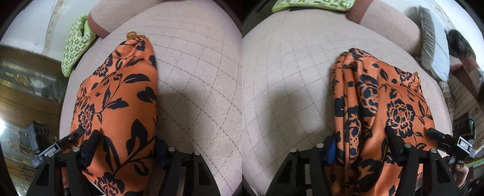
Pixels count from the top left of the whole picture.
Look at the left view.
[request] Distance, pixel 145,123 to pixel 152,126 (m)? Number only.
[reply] 0.009
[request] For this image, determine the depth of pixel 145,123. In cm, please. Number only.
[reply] 8.9
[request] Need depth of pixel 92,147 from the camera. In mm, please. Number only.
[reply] 82
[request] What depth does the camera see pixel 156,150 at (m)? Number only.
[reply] 0.079
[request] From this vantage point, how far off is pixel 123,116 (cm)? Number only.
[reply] 9.3
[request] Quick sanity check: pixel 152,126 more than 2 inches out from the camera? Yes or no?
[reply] yes
